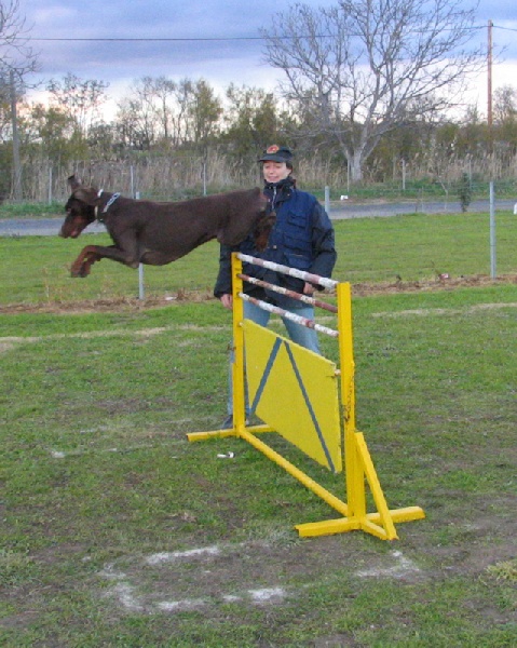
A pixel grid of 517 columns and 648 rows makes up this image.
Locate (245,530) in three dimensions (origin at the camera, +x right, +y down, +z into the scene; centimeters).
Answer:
(-7, 112, 474)

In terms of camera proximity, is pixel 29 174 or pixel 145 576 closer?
pixel 145 576

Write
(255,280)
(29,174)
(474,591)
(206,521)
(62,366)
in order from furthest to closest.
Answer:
(29,174)
(62,366)
(255,280)
(206,521)
(474,591)

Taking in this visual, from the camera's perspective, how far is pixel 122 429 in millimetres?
6773

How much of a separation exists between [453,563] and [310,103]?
3801 cm

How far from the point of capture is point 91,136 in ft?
119

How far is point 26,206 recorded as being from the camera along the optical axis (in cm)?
2669

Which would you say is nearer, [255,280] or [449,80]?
[255,280]

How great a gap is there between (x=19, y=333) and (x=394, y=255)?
31.0 ft

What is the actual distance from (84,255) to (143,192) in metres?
17.3

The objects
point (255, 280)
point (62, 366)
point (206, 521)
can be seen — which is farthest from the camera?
point (62, 366)

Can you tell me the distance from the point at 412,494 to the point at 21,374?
4704mm

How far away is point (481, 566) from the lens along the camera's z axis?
4203 millimetres

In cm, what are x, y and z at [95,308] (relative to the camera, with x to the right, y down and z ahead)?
(-233, -22, 1252)

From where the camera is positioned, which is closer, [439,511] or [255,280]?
[439,511]

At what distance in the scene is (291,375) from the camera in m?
5.33

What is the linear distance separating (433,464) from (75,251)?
47.8 ft

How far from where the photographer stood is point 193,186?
24.9 m

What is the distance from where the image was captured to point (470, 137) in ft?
135

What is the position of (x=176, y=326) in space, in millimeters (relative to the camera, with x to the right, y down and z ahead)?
(-1022, 34, 10930)

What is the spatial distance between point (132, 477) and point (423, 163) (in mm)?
32211

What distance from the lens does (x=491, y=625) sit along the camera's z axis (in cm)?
363

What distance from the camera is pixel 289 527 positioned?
477 cm
